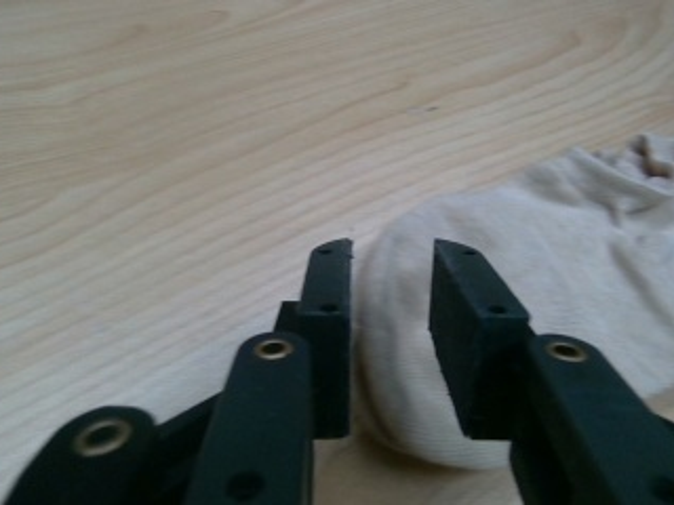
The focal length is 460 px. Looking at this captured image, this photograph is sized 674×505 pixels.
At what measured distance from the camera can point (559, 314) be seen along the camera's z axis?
0.131m

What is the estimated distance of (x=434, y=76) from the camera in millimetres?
224

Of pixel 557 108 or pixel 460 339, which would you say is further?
pixel 557 108

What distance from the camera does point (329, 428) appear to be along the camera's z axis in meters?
0.079

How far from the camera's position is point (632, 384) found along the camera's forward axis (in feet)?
0.383

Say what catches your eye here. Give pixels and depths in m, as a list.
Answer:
- sock [584, 253]: 0.158 m

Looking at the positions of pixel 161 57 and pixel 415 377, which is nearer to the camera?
pixel 415 377

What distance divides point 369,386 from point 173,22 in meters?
0.210

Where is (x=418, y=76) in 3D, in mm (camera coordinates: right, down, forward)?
(40, -86, 223)

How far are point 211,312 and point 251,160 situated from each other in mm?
66

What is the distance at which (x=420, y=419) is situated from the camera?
0.107 m

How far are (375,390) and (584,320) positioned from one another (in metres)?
0.070

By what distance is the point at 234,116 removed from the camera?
7.45 inches

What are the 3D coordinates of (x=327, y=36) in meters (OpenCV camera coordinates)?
(-0.005, -0.112, 0.236)

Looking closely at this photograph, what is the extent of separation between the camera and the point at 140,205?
0.512ft

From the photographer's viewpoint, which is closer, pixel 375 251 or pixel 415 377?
pixel 415 377

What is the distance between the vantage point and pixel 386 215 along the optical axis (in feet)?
0.542

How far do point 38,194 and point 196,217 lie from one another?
5.3 cm
